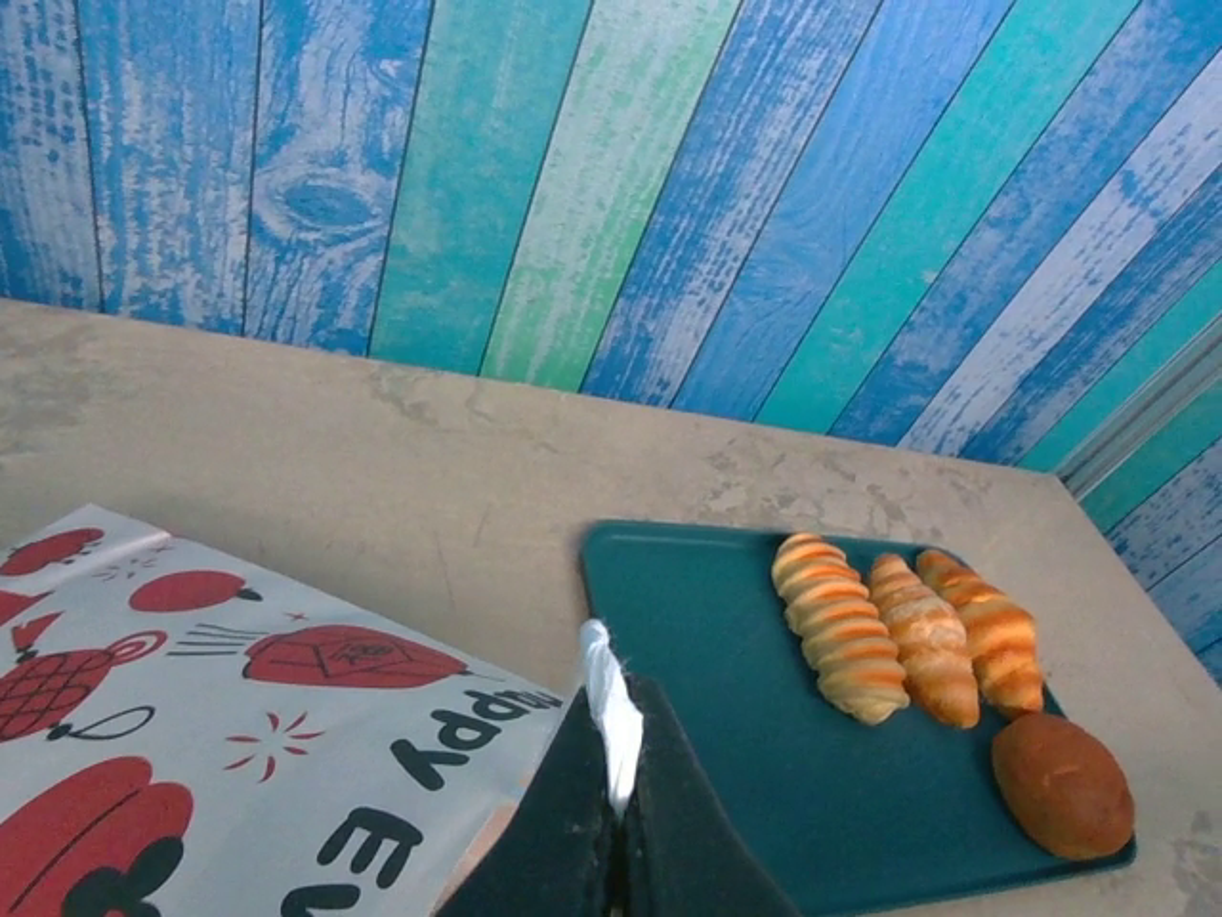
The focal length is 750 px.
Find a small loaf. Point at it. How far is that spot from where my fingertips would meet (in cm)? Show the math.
Where the fingertips would meet: pixel (619, 718), depth: about 9.5 cm
Small loaf: pixel (850, 650), depth: about 50.2 cm
Forward = object depth - fingertip depth = 50.2 - 9.5 = 40.7 cm
Right of the fingertips: about 15.9 cm
Down from the fingertips: about 9.6 cm
Distance = sqrt(forward^2 + right^2 + down^2) = sqrt(40.7^2 + 15.9^2 + 9.6^2) = 44.7 cm
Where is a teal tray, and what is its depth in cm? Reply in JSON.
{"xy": [867, 820], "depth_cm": 45.9}
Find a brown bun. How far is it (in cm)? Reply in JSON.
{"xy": [1062, 784], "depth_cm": 48.0}
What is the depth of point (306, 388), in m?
0.551
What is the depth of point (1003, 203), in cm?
63.6
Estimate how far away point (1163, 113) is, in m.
0.601
